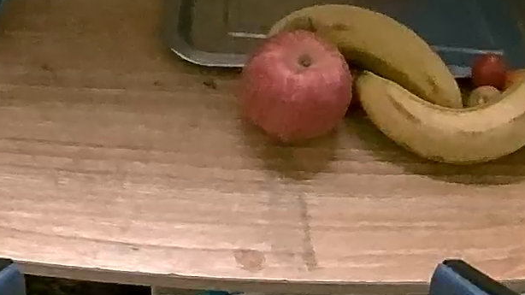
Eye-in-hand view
Q: Between the banana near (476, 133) and the red apple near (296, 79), which has the smaller pixel column number, counting from the image's left edge: the banana or the red apple? Answer in JSON.
A: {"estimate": "the red apple"}
Q: After rotating the image 180 degrees, would the banana be shown lower than the red apple? Answer in JSON.
A: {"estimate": "no"}
Q: Would pushing the red apple away from the banana send it rightward in this image? Answer in JSON.
A: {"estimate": "no"}
Q: Starting a slow upward pan at the bottom of the picture, which would a viewer see before the other: the banana or the red apple? Answer in JSON.
A: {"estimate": "the banana"}
